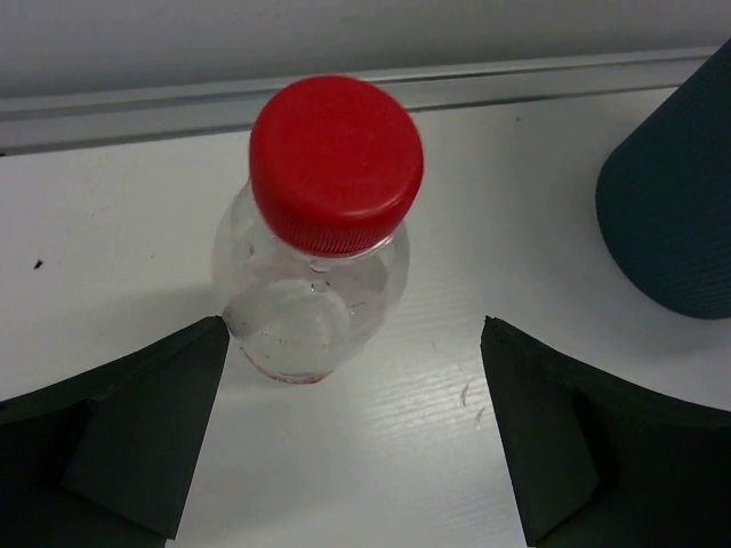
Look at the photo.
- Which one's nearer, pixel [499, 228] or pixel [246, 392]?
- Pixel [246, 392].
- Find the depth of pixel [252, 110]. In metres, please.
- About 0.339 metres.
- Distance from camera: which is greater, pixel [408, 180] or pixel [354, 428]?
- Pixel [354, 428].
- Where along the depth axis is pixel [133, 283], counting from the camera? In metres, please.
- About 0.283 metres.
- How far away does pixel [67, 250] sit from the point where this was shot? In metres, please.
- About 0.283 metres.
